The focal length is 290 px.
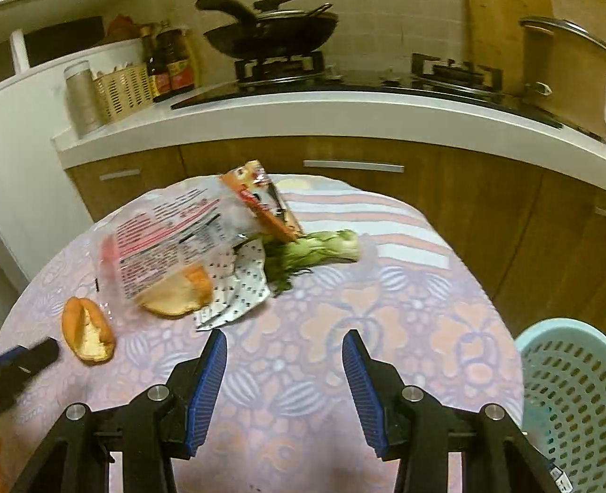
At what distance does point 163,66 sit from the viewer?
2.297 ft

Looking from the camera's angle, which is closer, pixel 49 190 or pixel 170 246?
pixel 170 246

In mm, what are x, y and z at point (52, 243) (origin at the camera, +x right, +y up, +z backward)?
(-623, 22, -526)

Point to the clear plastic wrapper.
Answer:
(164,245)

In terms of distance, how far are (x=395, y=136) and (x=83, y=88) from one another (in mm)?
693

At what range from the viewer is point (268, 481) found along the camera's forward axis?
0.13 meters

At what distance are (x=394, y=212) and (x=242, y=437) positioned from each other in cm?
26.0

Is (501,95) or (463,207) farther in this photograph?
(501,95)

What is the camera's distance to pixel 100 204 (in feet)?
1.97

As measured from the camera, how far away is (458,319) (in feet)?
0.67

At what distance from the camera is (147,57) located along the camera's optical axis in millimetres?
665

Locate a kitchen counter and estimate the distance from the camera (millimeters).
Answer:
(335,117), 357 millimeters

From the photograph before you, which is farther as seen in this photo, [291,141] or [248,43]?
[248,43]

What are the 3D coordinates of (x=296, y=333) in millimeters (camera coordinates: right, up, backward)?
(-5, -65, -209)

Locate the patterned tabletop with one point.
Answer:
(405, 320)

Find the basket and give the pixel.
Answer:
(579,415)

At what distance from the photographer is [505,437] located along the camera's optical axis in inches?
2.03

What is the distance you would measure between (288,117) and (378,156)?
13.4 centimetres

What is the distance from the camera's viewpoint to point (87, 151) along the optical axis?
488 mm

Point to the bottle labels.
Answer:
[175,76]

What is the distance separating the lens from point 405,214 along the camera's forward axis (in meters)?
0.30

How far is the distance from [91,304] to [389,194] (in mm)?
405

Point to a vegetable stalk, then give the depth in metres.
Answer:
(315, 246), 0.254 metres
